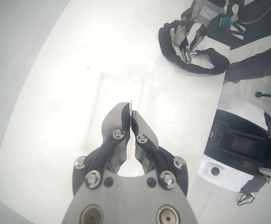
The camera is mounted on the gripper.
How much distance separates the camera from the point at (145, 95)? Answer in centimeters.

approximately 30.1 centimeters

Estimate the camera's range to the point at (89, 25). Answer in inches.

approximately 12.7 inches

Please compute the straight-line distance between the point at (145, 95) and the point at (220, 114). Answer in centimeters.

approximately 63.4 centimeters

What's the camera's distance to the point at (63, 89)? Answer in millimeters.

approximately 302 millimeters

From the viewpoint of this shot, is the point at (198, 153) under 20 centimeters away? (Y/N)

N

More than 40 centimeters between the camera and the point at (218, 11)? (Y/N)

N

